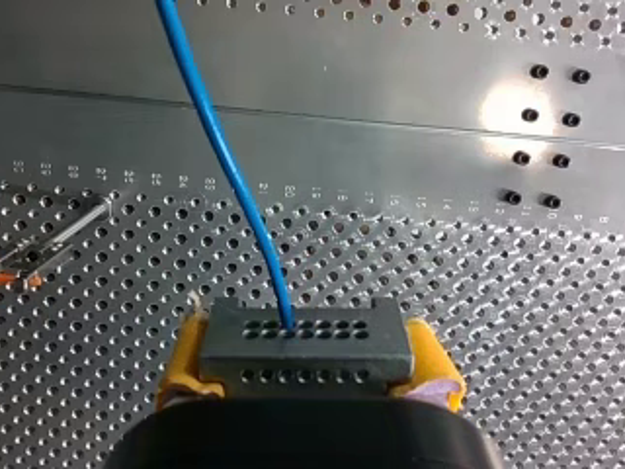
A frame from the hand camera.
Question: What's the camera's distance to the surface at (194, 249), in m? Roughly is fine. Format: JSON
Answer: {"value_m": 0.45}

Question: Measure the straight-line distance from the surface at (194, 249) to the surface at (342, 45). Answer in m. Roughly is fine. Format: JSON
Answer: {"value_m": 0.19}

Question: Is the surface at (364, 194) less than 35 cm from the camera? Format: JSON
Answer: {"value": false}

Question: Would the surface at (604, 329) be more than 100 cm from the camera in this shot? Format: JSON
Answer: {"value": false}

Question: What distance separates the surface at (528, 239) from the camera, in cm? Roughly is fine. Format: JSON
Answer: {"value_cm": 46}

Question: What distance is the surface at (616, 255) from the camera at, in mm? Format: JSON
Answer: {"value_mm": 465}

